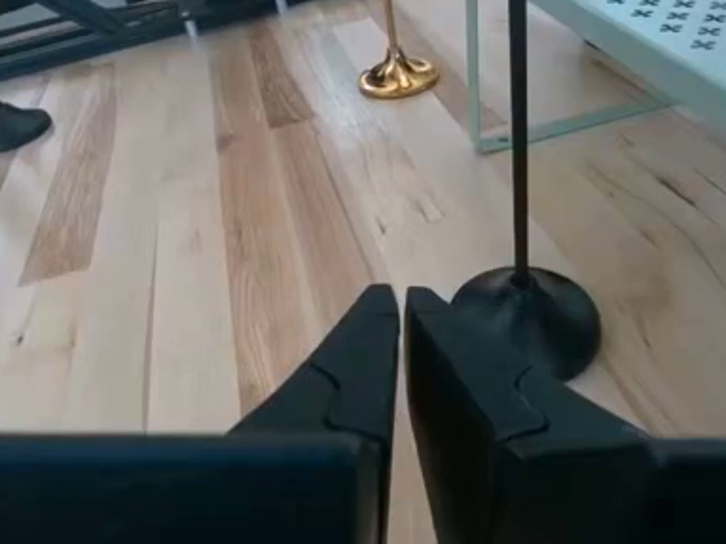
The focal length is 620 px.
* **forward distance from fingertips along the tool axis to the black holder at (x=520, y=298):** 13.9cm
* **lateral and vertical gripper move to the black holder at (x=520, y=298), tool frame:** right: 6.6cm / down: 7.5cm
